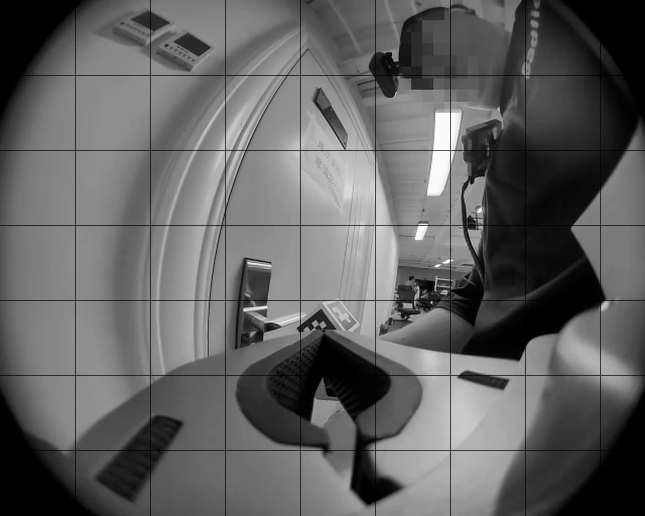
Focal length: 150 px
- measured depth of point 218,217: 23 centimeters
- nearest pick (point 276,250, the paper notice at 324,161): point 276,250
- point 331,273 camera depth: 63 centimeters
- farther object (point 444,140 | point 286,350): point 444,140
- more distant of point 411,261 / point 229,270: point 411,261
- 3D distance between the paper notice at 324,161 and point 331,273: 44 centimeters
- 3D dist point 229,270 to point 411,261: 504 centimeters
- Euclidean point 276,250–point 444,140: 146 centimeters
